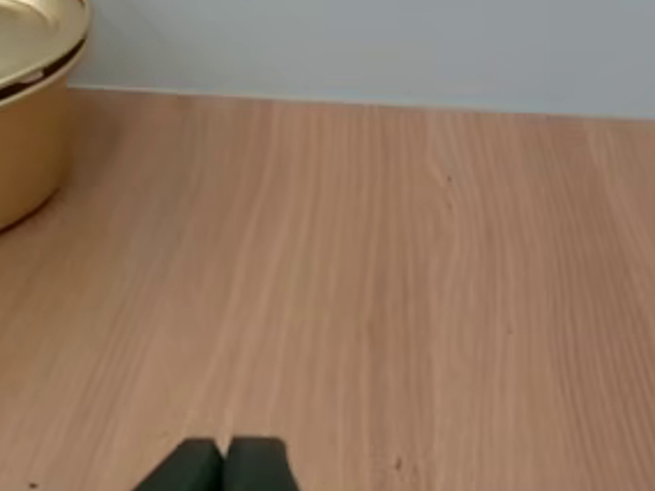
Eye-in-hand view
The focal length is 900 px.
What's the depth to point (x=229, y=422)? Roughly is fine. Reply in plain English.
Point (x=229, y=422) sits 12 in from the camera.
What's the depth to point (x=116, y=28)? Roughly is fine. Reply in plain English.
Point (x=116, y=28) sits 19 in from the camera.
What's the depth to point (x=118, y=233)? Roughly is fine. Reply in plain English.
Point (x=118, y=233) sits 15 in from the camera.
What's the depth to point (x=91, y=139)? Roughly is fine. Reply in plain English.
Point (x=91, y=139) sits 18 in from the camera.
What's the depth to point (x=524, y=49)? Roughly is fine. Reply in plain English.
Point (x=524, y=49) sits 18 in from the camera.
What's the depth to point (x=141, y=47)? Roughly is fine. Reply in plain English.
Point (x=141, y=47) sits 19 in from the camera.
